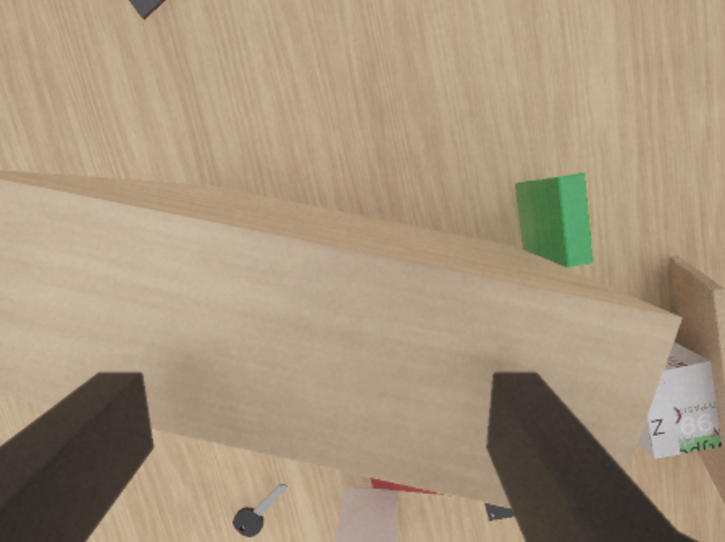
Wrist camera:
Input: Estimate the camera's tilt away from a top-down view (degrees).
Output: Approximately 10 degrees
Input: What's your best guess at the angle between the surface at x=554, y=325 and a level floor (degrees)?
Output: Approximately 0 degrees
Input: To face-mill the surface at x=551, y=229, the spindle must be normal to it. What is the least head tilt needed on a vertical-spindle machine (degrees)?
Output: Approximately 90 degrees
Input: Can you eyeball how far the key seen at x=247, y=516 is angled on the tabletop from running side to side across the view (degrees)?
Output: Approximately 47 degrees
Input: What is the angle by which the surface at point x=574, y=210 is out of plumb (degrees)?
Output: Approximately 90 degrees
